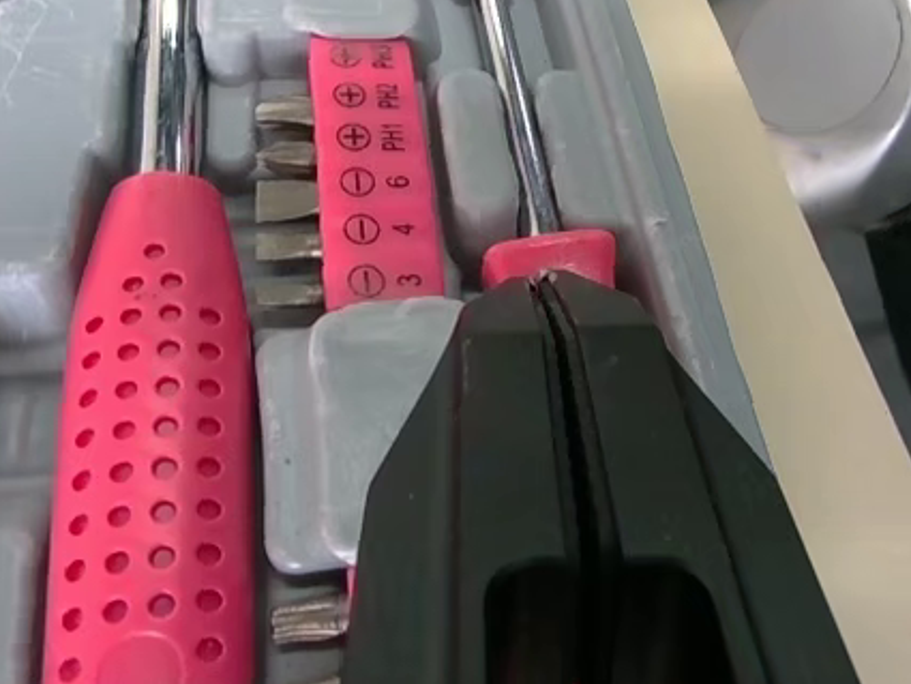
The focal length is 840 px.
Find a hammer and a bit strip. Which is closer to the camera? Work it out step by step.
Hammer: pixel (144, 384), depth ~ 9.9 cm
Bit strip: pixel (359, 170), depth ~ 12.1 cm
Compare the depths: 9.9 < 12.1
Answer: hammer
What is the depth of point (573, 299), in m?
0.090
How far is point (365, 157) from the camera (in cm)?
12.2
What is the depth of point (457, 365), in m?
0.075
